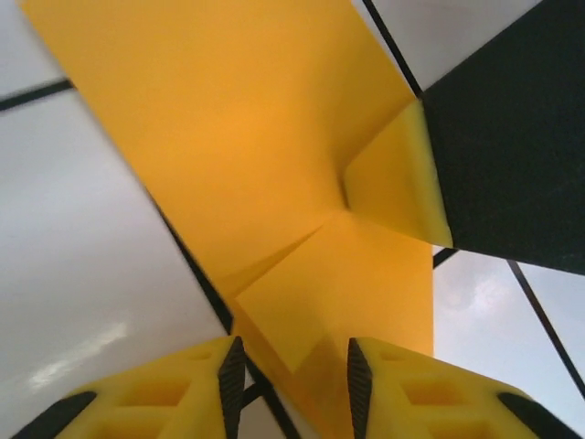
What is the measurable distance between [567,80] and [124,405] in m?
0.10

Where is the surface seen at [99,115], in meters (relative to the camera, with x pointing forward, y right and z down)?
(0.100, -0.053, -0.029)

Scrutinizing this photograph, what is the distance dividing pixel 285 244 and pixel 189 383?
2.02 inches

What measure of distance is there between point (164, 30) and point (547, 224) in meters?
0.11

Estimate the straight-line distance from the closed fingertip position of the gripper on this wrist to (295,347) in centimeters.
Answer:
1.0

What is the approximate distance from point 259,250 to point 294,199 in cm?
1.9

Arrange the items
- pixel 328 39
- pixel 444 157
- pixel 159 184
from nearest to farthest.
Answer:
pixel 444 157 → pixel 159 184 → pixel 328 39

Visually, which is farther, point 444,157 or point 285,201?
point 285,201

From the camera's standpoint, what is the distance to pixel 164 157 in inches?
4.07

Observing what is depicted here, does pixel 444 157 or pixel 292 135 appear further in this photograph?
pixel 292 135

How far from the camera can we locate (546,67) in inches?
2.61

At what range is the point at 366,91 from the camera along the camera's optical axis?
12.7 cm

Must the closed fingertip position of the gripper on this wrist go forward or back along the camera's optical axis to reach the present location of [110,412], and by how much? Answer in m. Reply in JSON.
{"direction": "back", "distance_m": 0.035}

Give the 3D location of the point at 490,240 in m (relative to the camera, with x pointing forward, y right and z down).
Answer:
(0.078, 0.043, 0.004)

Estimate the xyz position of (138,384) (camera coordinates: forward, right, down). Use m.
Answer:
(0.070, -0.030, 0.032)

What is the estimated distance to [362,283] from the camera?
114 millimetres

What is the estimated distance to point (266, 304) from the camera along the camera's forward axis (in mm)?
105

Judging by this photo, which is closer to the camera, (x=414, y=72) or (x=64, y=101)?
(x=64, y=101)

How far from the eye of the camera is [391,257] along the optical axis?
0.12 meters

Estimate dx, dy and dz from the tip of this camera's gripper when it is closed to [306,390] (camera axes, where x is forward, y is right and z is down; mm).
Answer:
(9, 3, 14)

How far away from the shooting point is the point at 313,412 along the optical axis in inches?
4.09

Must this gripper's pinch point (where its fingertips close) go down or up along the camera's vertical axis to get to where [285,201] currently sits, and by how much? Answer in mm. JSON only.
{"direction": "up", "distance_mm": 40}

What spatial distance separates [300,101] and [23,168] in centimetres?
8.1

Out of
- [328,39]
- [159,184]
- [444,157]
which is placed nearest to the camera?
[444,157]

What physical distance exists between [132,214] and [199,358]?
44 millimetres

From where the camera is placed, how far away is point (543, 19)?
6.5 centimetres

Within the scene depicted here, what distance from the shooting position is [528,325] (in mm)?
133
